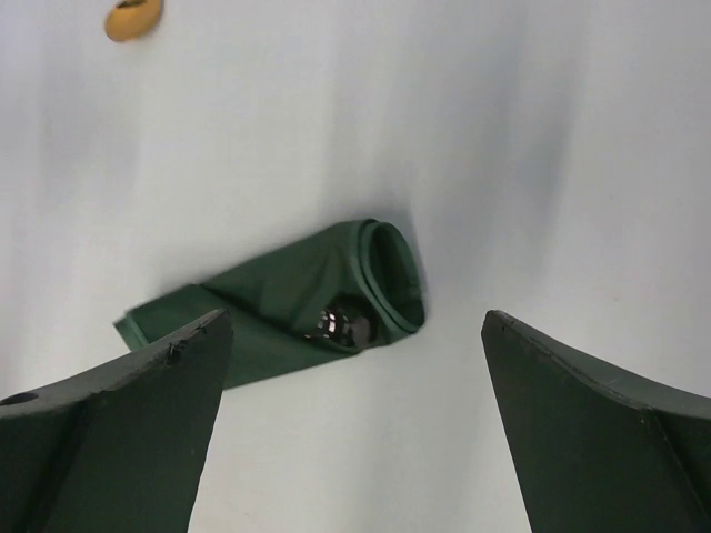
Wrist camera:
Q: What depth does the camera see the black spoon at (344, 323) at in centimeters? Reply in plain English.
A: In camera coordinates, the black spoon at (344, 323) has a depth of 29.7 cm.
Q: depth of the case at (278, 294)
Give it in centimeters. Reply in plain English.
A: The camera is separated from the case at (278, 294) by 33.1 cm.
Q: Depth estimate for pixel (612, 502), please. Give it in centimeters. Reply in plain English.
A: Relative to the camera, pixel (612, 502) sits at a depth of 7.5 cm.
